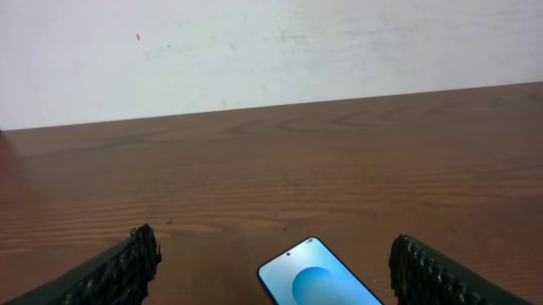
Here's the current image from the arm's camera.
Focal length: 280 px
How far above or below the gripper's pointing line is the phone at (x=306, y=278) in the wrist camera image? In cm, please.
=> down 14.1
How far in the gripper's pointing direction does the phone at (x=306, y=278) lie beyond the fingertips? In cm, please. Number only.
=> 10.4
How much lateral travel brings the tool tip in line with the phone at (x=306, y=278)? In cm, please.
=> right 3.1
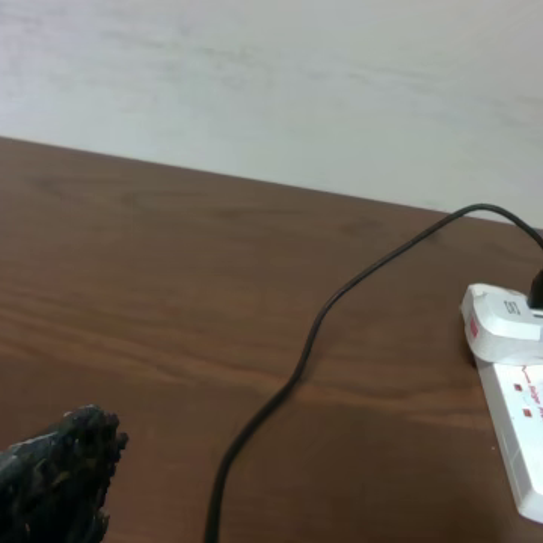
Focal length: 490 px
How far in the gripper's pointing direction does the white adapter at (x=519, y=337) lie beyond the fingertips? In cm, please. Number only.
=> 21.5
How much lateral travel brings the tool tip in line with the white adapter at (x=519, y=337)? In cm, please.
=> right 11.8
